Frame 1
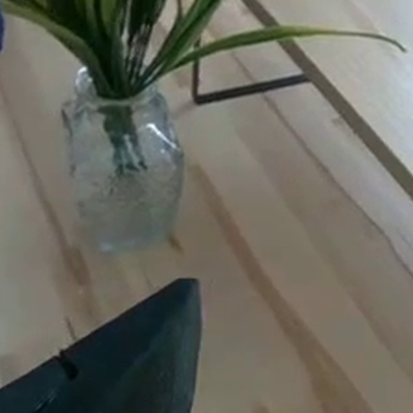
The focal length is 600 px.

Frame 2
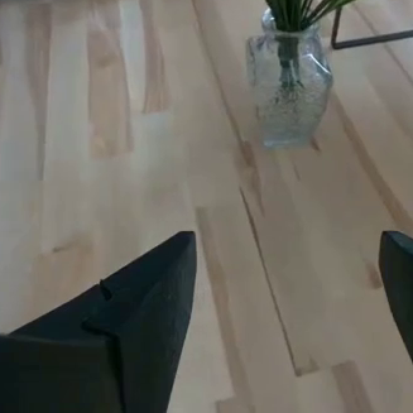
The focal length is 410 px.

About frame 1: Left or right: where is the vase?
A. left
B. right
A.
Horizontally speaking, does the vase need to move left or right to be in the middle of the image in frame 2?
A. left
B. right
A.
